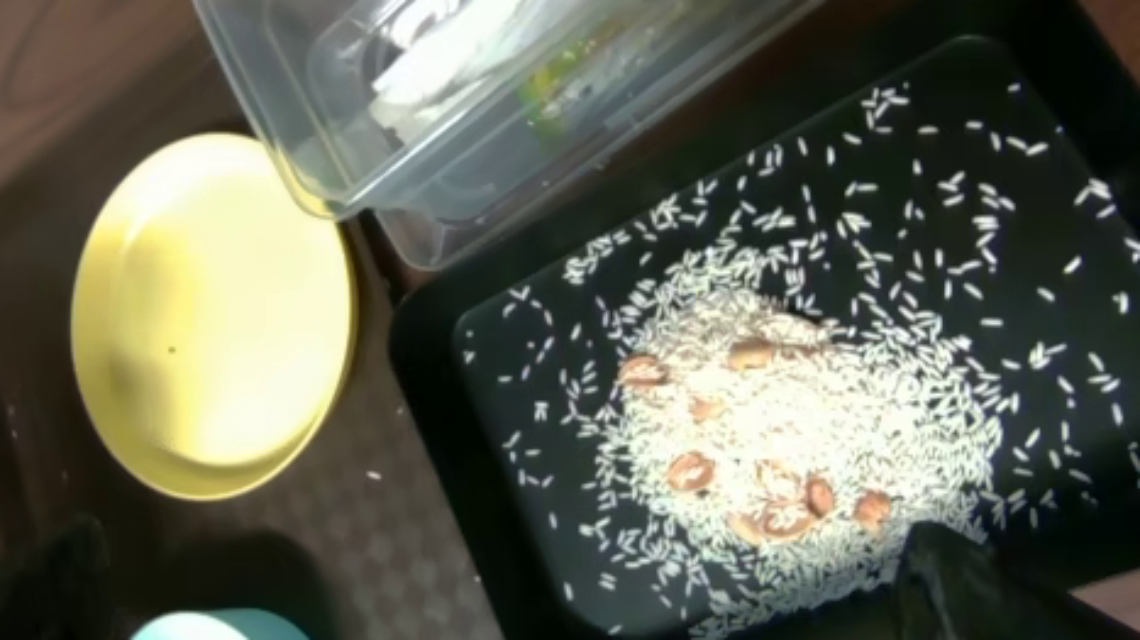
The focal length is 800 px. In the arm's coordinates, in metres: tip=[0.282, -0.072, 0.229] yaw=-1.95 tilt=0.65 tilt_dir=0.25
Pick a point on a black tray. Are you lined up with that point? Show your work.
Black tray: at (1002, 20)
Where the gripper would land if lowered vertically: (742, 437)
Offset right in the picture ≈ 0.092 m
Offset up in the picture ≈ 0.147 m
Picture right, in the arm's axes = (cos(yaw), sin(yaw)) = (cos(-1.95), sin(-1.95)) = (-0.370, -0.929)
Picture up, in the arm's axes = (-sin(yaw), cos(yaw)) = (0.929, -0.370)
Move = offset right × picture right + offset up × picture up = 0.092 × (-0.370, -0.929) + 0.147 × (0.929, -0.370) = (0.103, -0.140) m
Goal = tip + move = (0.282, -0.072) + (0.103, -0.140) = (0.385, -0.212) m
Distance to move = √(0.103² + (-0.140)²) = 0.174 m
Lined up (within 0.02 m)? 0.174 ≥ 0.02, so no
